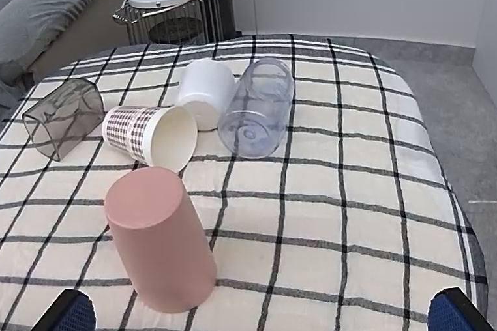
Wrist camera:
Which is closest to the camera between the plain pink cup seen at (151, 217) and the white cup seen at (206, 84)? Going with the plain pink cup.
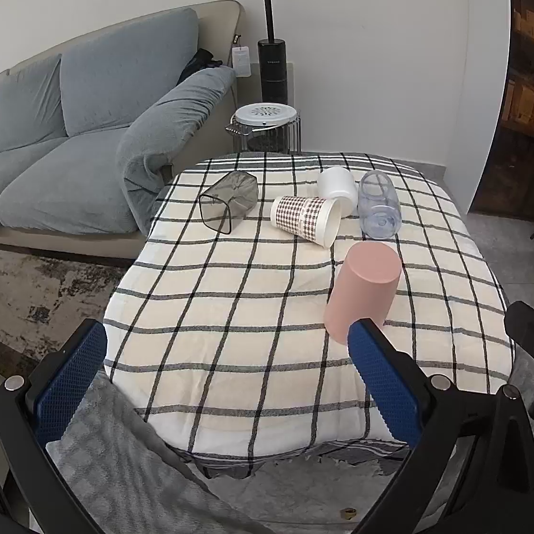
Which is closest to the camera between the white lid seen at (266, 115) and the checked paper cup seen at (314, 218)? Going with the checked paper cup.
